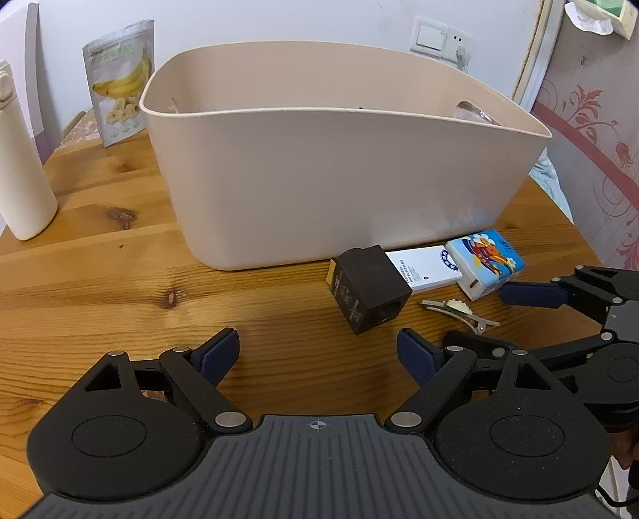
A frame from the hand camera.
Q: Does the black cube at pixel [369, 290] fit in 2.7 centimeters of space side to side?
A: nope
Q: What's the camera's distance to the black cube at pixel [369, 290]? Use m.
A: 0.165 meters
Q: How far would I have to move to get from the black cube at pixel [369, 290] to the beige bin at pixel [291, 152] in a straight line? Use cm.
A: 8.6 centimeters
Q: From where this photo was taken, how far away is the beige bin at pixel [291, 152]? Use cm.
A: 12.3 centimeters
